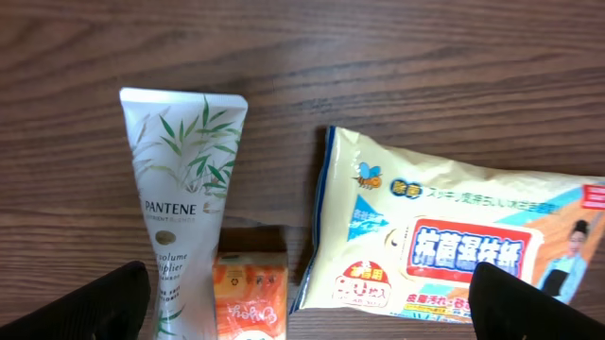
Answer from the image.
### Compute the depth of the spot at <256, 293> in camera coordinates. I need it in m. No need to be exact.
That's 0.20m.

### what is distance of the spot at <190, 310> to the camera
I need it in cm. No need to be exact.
It's roughly 18cm from the lens.

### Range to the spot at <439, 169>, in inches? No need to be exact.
8in, roughly.

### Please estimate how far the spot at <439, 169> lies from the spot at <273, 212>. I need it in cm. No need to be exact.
It's about 12cm.

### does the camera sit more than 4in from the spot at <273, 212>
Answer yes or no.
Yes.

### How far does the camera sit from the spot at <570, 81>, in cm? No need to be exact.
About 22cm from the camera.

